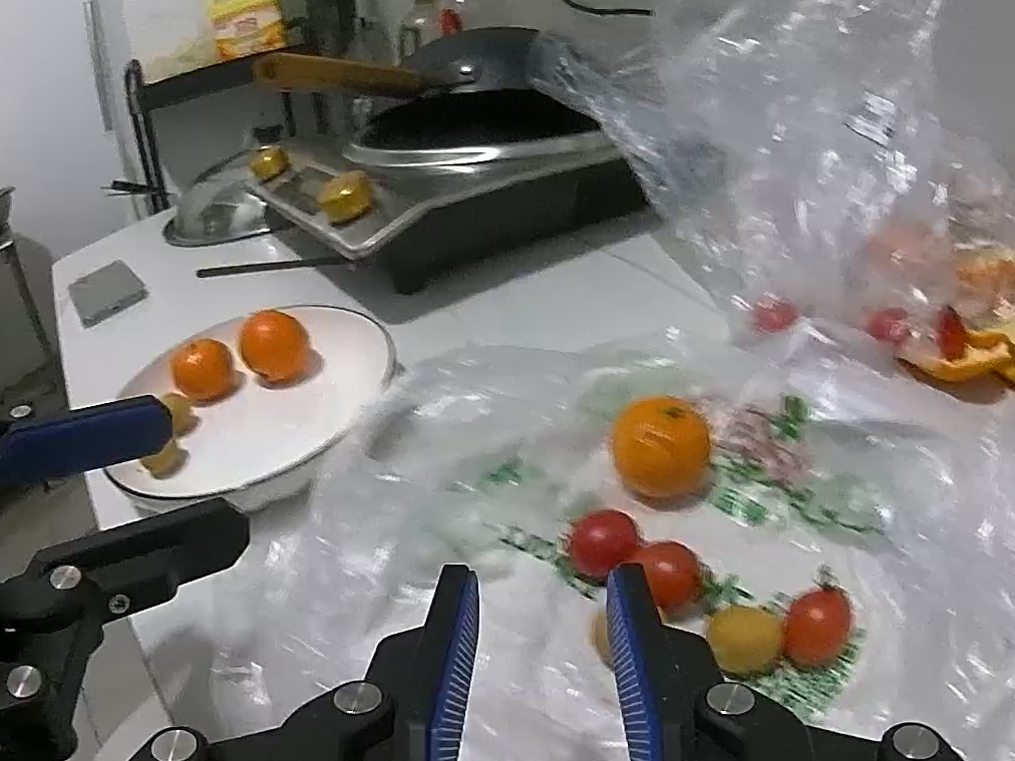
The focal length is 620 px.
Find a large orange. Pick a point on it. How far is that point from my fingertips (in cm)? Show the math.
Where the fingertips would meet: at (544, 590), depth ≈ 12.9 cm
Large orange: at (658, 439), depth ≈ 25.0 cm
Ahead = object depth − fingertip depth = 25.0 − 12.9 = 12.1 cm
Right of the fingertips ≈ 4.7 cm
Down from the fingertips ≈ -2.8 cm
Distance = √(ahead² + right² + down²) = √(12.1² + 4.7² + (-2.8)²) = 13.3 cm
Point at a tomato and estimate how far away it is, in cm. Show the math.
Pixel: (602, 539)
Opposite edges: (572, 565), (629, 516)
Size in pixels = √((629 − 572)² + (565 − 516)²) = 75 px
Physical size ≈ 2.8 cm
Depth = focal length × physical size ÷ size in pixels = 620 × 2.8 ÷ 75 = 23.1 cm
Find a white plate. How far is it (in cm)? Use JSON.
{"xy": [257, 444], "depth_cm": 30.6}
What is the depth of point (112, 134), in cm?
114.5
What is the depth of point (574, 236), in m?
0.520
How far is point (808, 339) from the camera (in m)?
0.276
